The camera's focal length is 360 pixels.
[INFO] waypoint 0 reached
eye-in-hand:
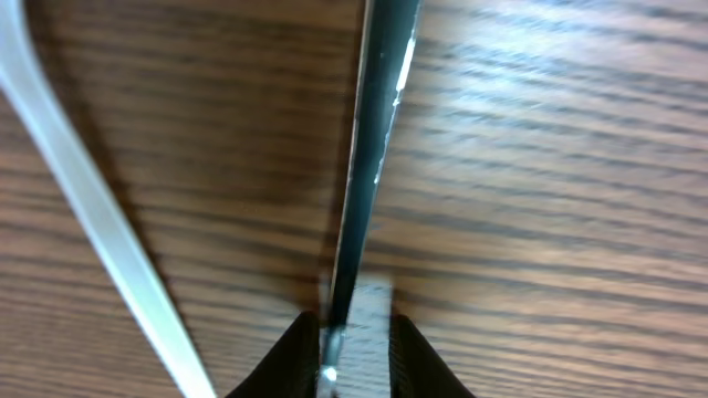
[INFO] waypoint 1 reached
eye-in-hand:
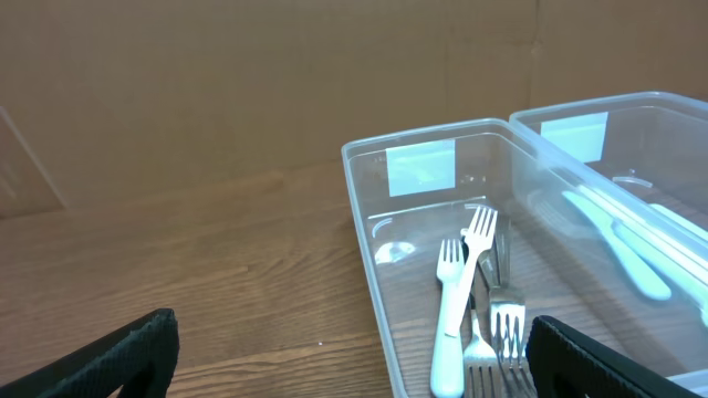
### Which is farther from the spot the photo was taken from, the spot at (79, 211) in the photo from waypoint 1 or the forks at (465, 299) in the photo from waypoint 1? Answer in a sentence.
The spot at (79, 211) in the photo from waypoint 1 lies farther out.

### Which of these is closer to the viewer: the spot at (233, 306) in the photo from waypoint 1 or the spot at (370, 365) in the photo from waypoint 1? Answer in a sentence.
It's the spot at (370, 365) in the photo from waypoint 1.

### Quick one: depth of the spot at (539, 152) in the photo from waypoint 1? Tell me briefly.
Roughly 32.9 centimetres from the viewpoint.

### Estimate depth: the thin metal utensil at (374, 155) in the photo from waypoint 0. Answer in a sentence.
It's 8.1 centimetres away.

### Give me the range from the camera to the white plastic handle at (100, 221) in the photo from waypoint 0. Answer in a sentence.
I'd estimate 9.0 centimetres.

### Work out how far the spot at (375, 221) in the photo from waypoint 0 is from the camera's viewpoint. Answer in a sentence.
I'd estimate 8.6 centimetres.

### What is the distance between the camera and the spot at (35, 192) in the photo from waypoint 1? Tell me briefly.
Close to 58.0 centimetres.

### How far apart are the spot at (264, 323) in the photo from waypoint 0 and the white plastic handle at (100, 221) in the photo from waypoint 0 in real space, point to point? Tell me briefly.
About 5.0 centimetres.

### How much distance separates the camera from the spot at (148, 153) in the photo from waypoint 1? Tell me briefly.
57.1 centimetres or so.

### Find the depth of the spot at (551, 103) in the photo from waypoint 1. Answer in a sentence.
It's roughly 61.9 centimetres from the lens.

